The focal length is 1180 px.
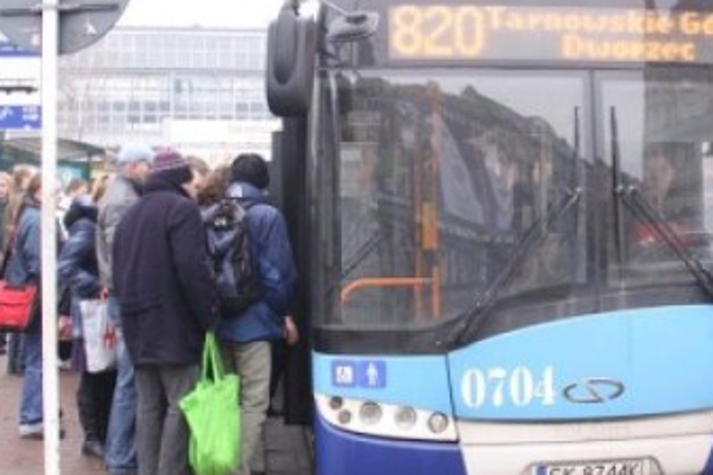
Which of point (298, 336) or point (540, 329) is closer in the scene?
point (540, 329)

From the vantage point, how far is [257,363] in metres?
6.62

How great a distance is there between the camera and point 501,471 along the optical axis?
5644mm

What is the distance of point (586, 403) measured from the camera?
5.62 metres

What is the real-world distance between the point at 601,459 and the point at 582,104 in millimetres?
1741

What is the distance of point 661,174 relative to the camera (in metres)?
5.85

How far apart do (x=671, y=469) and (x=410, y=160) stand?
6.56 feet

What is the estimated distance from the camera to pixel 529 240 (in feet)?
18.7

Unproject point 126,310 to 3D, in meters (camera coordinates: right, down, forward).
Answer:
(-1.21, 0.39, 6.30)

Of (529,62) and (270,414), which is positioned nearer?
(529,62)

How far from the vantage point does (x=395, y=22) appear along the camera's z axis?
5.79 meters

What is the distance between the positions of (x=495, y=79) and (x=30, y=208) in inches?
169

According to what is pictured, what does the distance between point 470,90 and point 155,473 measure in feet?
8.87

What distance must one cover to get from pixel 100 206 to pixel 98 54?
5176cm

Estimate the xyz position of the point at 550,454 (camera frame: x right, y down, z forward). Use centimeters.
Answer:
(93, 104, 563)

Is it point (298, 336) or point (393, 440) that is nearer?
point (393, 440)

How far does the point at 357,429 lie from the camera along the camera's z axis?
568 centimetres

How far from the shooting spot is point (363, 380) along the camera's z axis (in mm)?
5661

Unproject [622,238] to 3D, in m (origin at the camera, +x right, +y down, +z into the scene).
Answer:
(1.30, 0.01, 5.75)

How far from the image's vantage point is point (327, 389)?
5732 mm

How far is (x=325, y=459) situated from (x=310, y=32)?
2083 mm
